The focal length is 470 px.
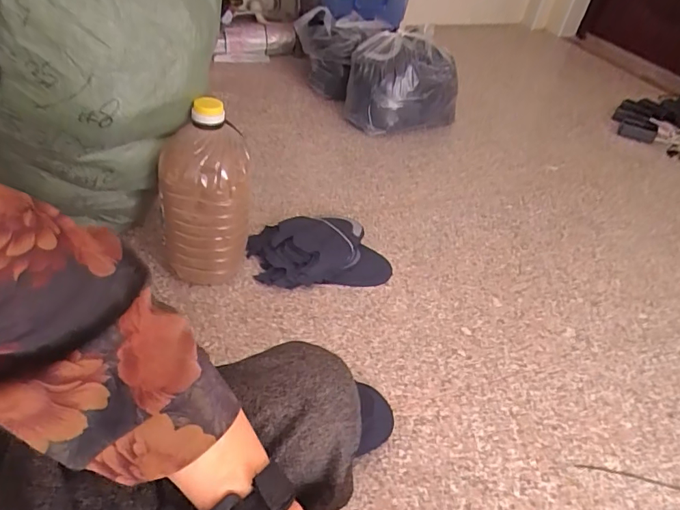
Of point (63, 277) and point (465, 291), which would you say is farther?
point (465, 291)

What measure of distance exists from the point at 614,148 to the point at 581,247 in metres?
0.618

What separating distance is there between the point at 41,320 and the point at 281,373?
20.8 centimetres

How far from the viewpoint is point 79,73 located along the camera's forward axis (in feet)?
2.462

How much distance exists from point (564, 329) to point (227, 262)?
760mm

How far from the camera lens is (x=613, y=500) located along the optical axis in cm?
81.9

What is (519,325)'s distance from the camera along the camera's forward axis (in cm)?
105.9

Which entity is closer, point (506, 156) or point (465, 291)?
point (465, 291)

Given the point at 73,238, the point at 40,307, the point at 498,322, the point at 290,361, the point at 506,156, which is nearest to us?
the point at 40,307

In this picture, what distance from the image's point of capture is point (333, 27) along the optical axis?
1.370 meters

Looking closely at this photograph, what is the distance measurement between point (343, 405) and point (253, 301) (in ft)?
2.148

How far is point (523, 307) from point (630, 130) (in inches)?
40.52

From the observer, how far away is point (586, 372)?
995mm

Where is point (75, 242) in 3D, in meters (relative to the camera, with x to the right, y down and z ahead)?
(-0.150, -0.007, 0.256)

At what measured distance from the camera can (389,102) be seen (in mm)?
1333

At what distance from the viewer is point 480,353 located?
99.1 cm

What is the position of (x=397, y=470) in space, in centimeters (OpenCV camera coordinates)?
(9.7, 36.9, 80.7)

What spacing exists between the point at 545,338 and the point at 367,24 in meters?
0.964

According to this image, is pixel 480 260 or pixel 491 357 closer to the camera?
pixel 491 357

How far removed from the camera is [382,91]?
1345 mm

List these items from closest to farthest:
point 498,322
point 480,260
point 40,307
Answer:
1. point 40,307
2. point 498,322
3. point 480,260

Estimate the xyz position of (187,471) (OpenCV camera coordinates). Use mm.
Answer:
(-89, 127, 268)

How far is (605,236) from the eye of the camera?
51.70 inches
